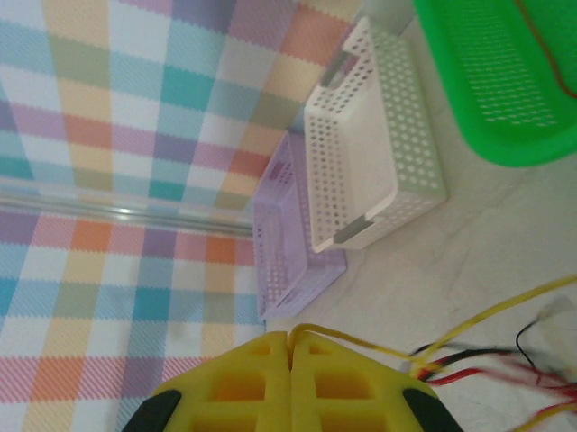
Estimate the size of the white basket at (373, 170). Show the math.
True size ~ 31.5 cm
Edge pixels: (363, 18), (380, 237)
Apparent size = sqrt((380 - 363)**2 + (237 - 18)**2) = 220 px
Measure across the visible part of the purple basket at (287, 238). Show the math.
True size ~ 36.1 cm
Edge pixels: (292, 133), (303, 308)
Apparent size = sqrt((303 - 292)**2 + (308 - 133)**2) = 175 px
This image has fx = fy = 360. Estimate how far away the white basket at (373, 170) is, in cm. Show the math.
Depth = focal length * true size / apparent size = 360 * 31.5 / 220 = 51.5 cm
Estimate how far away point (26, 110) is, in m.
0.67
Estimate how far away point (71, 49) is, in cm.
57.1
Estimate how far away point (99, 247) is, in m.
0.93
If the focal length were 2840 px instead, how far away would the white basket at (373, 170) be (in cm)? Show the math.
Depth = focal length * true size / apparent size = 2840 * 31.5 / 220 = 406.6 cm
